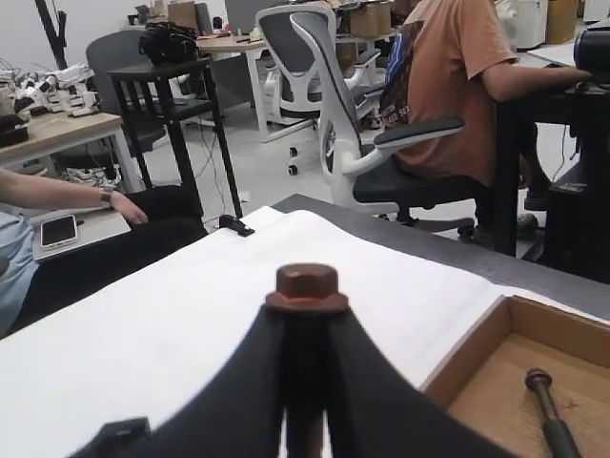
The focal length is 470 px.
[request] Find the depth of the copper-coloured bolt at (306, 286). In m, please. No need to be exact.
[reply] 0.1 m.
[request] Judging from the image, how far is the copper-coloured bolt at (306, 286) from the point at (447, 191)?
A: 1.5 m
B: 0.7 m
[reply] A
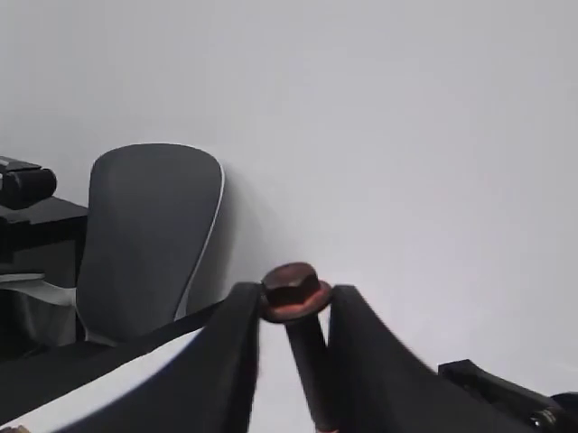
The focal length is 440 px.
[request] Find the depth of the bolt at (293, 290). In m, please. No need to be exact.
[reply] 0.1 m.
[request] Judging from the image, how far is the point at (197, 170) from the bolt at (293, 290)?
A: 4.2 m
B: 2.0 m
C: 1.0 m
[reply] C
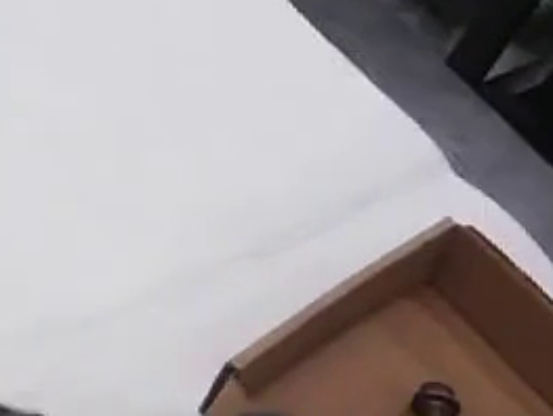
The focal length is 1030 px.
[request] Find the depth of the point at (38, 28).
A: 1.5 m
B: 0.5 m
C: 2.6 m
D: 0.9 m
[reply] B
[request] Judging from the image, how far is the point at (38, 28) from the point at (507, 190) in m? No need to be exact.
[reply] 0.3 m.
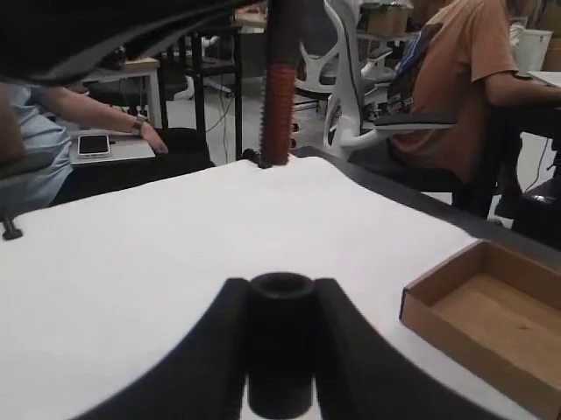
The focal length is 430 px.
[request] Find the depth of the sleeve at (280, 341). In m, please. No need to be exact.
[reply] 0.1 m.
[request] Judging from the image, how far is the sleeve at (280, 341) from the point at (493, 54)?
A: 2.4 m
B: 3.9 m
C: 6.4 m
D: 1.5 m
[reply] D
